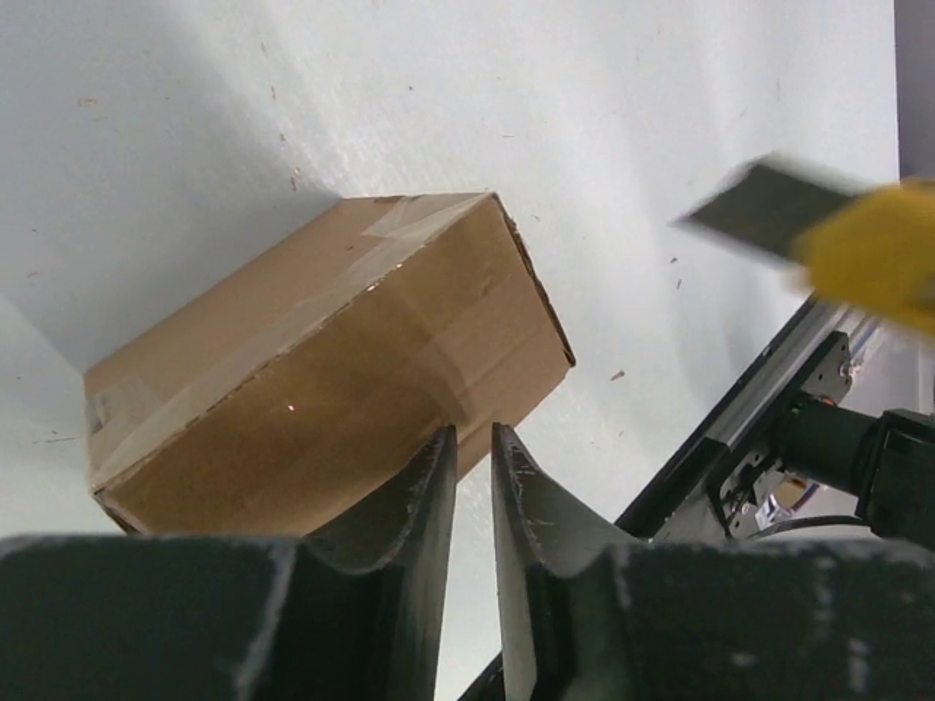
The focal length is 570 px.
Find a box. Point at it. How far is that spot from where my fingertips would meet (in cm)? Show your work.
Where the fingertips would meet: pixel (465, 423), depth ≈ 14.9 cm
Box: pixel (398, 320), depth ≈ 13.6 cm
Ahead = object depth - fingertip depth = 13.6 - 14.9 = -1.3 cm
Right of the fingertips ≈ -1.6 cm
Down from the fingertips ≈ -2.6 cm
Distance = √(ahead² + right² + down²) = √((-1.3)² + (-1.6)² + (-2.6)²) = 3.3 cm
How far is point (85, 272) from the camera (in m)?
0.182
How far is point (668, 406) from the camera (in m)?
0.384
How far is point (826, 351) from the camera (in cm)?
47.7
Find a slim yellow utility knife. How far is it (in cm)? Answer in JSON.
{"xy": [865, 244], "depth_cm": 8.8}
